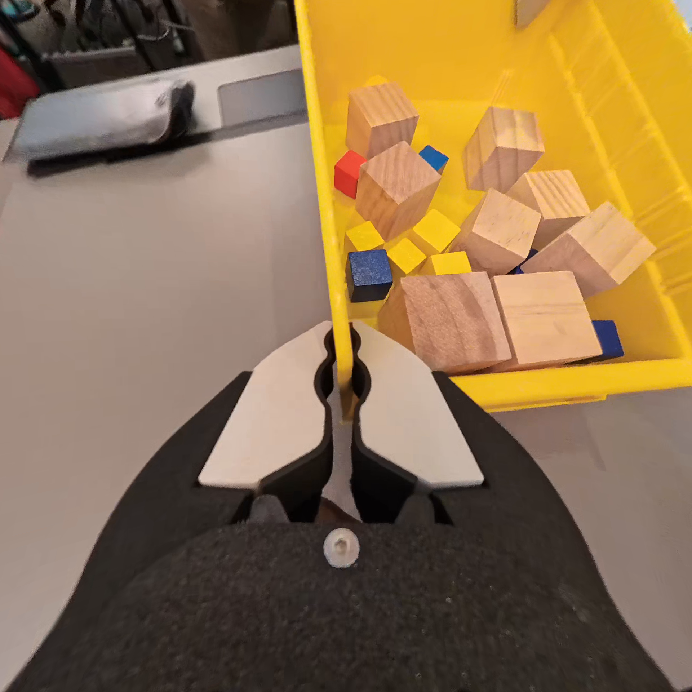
* **nearer the camera, the yellow box located at (449, 56) or the big wooden cubes located at (449, 318):** big wooden cubes
* **true distance the dark blue cube located at (368, 275) to the red cube located at (348, 172) (inches):** 3.5
* **more distant: the red cube located at (348, 172) or point (126, 145):** point (126, 145)
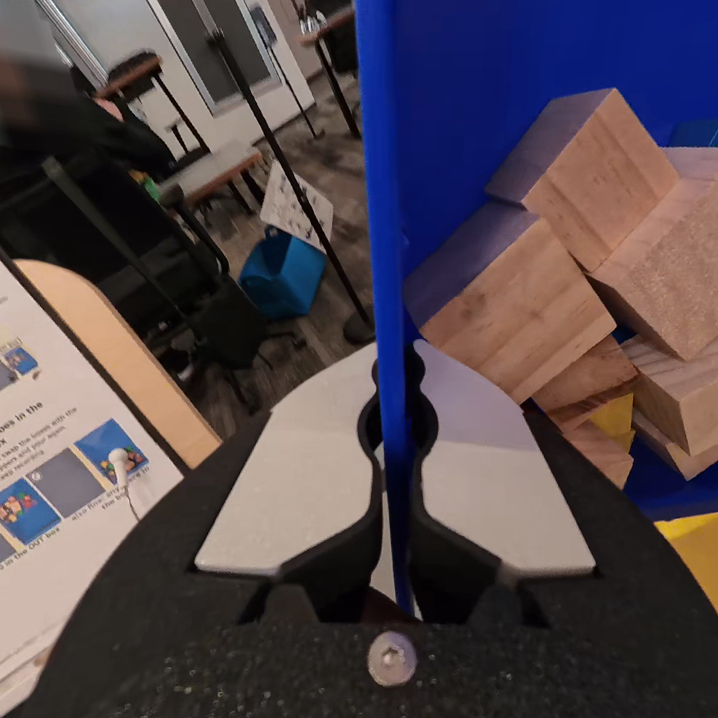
* **nearer the camera, the wooden cubes located at (561, 301) or point (619, 326):** wooden cubes located at (561, 301)
* **true distance the wooden cubes located at (561, 301) to the blue box located at (596, 23) (inches):** 3.9
* **more distant: point (101, 450) or the blue box located at (596, 23):** point (101, 450)
